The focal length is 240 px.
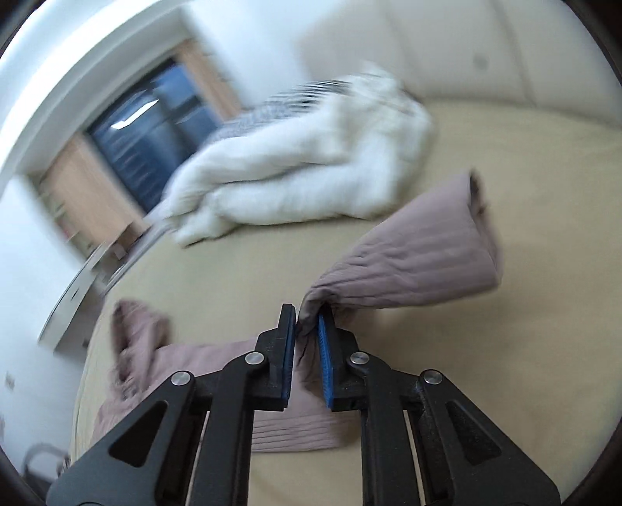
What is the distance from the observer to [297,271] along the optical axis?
0.371 m

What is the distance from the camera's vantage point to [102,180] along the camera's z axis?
2222mm

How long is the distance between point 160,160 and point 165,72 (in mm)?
1279

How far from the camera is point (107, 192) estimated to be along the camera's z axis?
2310 mm

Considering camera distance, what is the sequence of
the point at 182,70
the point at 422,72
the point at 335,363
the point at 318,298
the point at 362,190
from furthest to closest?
1. the point at 182,70
2. the point at 422,72
3. the point at 362,190
4. the point at 318,298
5. the point at 335,363

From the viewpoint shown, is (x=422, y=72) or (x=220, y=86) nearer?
(x=422, y=72)

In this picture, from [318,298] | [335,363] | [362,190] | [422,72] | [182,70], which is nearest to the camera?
[335,363]

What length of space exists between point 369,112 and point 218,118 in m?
2.770

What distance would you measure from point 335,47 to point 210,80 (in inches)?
88.63

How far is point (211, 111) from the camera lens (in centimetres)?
264.5

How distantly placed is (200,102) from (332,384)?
3.454 metres

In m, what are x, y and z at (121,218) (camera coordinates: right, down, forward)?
(-2.373, -0.421, 2.500)

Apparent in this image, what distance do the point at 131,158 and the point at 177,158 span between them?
0.686 m

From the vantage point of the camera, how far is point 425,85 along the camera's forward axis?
25.49 inches

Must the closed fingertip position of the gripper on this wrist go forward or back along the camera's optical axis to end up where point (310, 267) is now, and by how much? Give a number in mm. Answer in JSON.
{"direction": "forward", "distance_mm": 234}

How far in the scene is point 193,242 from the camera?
0.815 meters

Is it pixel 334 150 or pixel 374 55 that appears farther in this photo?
pixel 374 55

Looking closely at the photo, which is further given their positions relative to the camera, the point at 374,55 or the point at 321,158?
the point at 374,55

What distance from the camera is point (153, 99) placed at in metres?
2.263

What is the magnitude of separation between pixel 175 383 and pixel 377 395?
2.63 inches

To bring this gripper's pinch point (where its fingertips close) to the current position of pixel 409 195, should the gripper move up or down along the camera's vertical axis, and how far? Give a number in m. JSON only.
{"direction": "up", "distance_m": 0.127}

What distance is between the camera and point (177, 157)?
2.725m

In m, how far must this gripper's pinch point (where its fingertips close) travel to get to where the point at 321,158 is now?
0.329

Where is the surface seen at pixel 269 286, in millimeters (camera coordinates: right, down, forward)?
(-52, 58, 379)

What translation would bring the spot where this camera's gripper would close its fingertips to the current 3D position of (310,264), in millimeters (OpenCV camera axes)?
(12, -14, 240)

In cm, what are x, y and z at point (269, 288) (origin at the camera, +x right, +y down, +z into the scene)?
(-5.0, 5.9, 37.4)

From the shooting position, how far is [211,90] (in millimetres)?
2359
